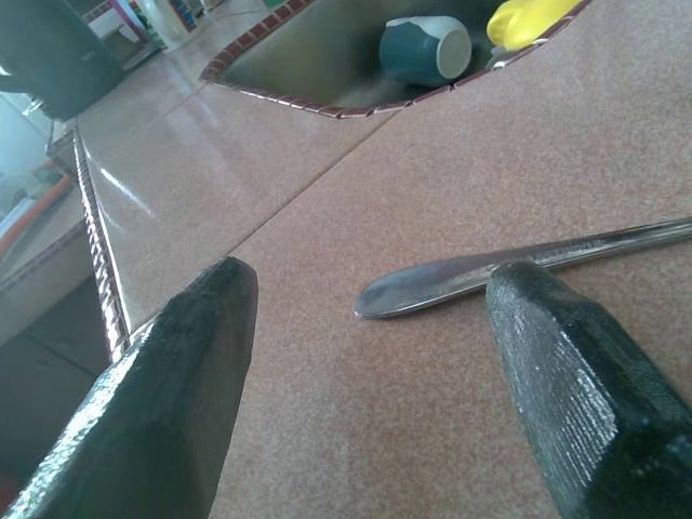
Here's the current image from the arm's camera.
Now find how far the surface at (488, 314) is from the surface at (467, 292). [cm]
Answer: 1.1cm.
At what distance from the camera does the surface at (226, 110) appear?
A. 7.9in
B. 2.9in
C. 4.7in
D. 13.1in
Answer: D. 13.1in
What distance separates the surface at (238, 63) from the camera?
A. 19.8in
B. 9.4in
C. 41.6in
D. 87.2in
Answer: A. 19.8in
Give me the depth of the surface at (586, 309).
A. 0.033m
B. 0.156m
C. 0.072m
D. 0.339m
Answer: C. 0.072m
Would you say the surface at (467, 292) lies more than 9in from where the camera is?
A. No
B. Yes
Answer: A. No
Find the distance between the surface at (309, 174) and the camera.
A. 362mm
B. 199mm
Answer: B. 199mm
